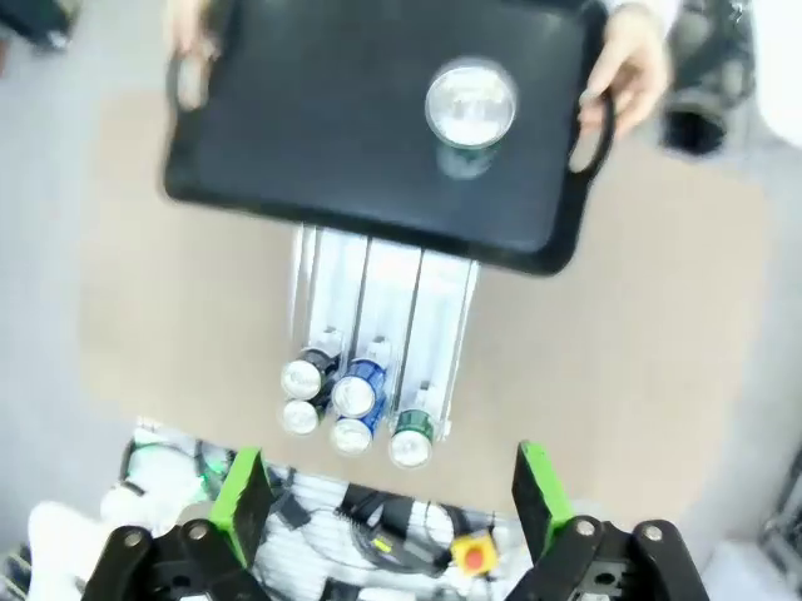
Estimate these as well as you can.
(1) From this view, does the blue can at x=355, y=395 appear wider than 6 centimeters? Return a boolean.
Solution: false
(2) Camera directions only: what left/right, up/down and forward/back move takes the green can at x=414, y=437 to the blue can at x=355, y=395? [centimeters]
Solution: 7.0 left, 5.1 up, 0.3 forward
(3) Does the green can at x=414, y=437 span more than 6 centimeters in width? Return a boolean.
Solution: false
